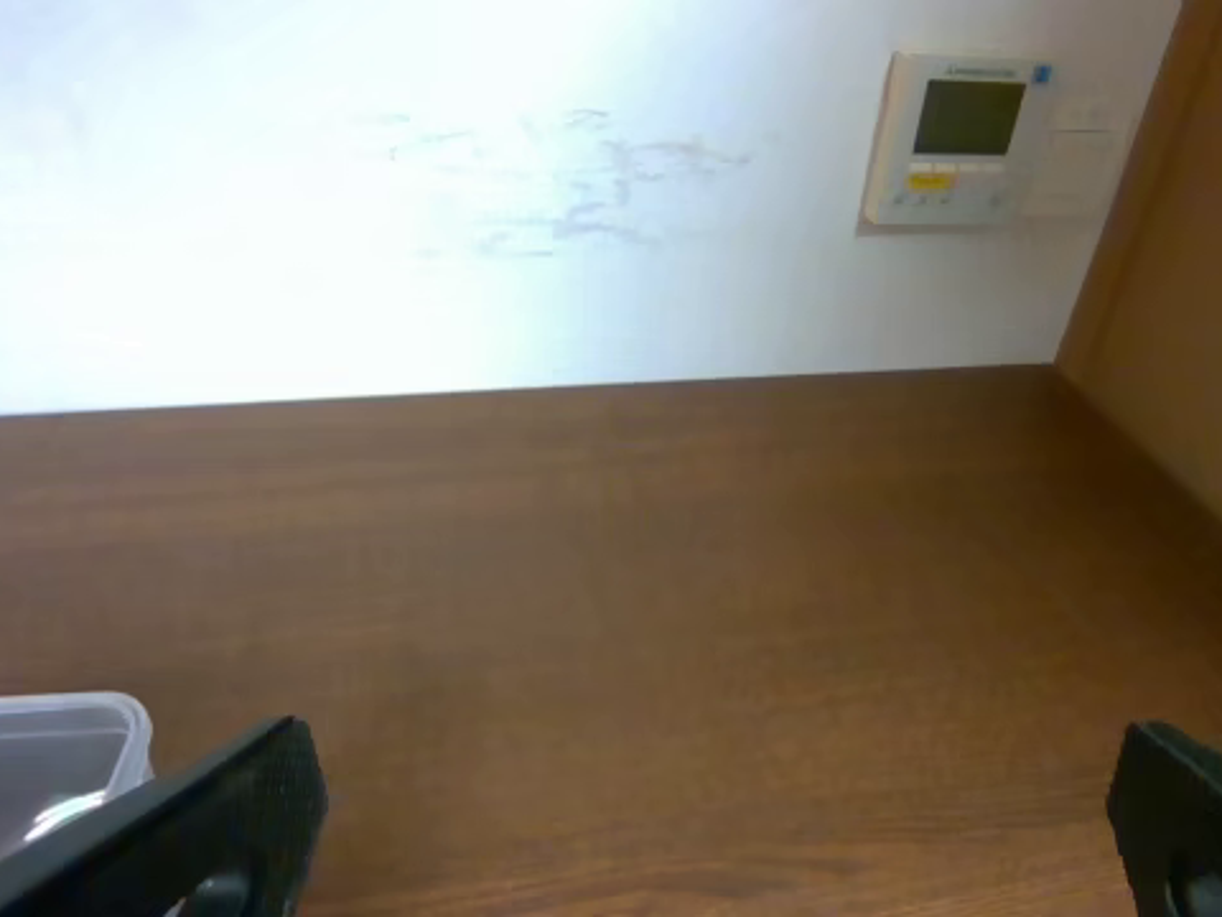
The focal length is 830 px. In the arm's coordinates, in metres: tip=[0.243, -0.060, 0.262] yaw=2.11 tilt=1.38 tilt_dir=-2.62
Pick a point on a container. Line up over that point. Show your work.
Container: pixel (16, 762)
Where the gripper would land: below the picture
Offset right in the picture ~ -0.229 m
Offset up in the picture ~ 0.114 m
Picture right, in the arm's axes = (cos(yaw), sin(yaw)) = (cos(2.11), sin(2.11)) = (-0.513, 0.858)
Picture up, in the arm's axes = (-sin(yaw), cos(yaw)) = (-0.858, -0.513)
Move = offset right * picture right + offset up * picture up = -0.229 * (-0.513, 0.858) + 0.114 * (-0.858, -0.513) = (0.020, -0.255) m
Target = tip + move = (0.243, -0.060) + (0.020, -0.255) = (0.263, -0.315) m
Length of the move = sqrt(0.020**2 + (-0.255)**2) = 0.256 m
Lined up before moving (within 0.02 m)? 0.256 >= 0.02, so no
